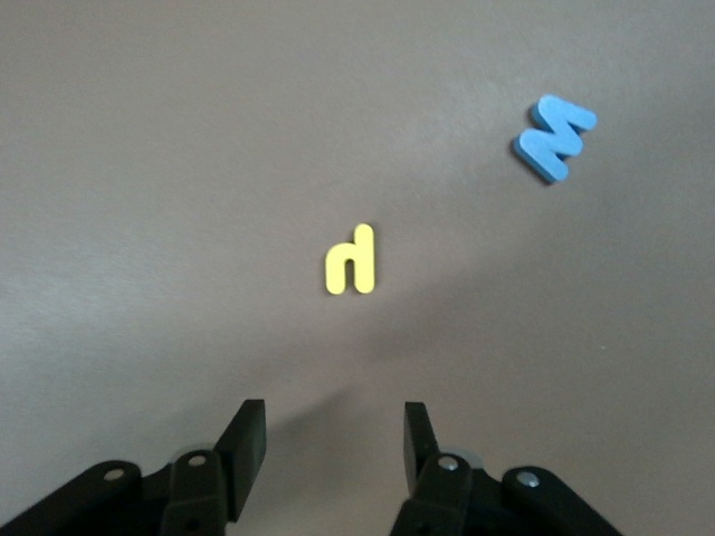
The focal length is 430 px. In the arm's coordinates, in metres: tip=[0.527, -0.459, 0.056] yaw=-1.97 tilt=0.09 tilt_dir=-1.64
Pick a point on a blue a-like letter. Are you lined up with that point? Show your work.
Blue a-like letter: pixel (544, 147)
Where the gripper would land: (331, 386)
Error right in the picture ≈ 0.111 m
Error up in the picture ≈ 0.121 m
Picture right, in the arm's axes = (cos(yaw), sin(yaw)) = (cos(-1.97), sin(-1.97)) = (-0.389, -0.921)
Picture up, in the arm's axes = (-sin(yaw), cos(yaw)) = (0.921, -0.389)
Move = error right * picture right + error up * picture up = 0.111 * (-0.389, -0.921) + 0.121 * (0.921, -0.389) = (0.068, -0.149) m
Target = tip + move = (0.527, -0.459) + (0.068, -0.149) = (0.595, -0.608) m
Length of the move = sqrt(0.068^2 + (-0.149)^2) = 0.164 m
Lined up (within 0.02 m)? 0.164 >= 0.02, so no
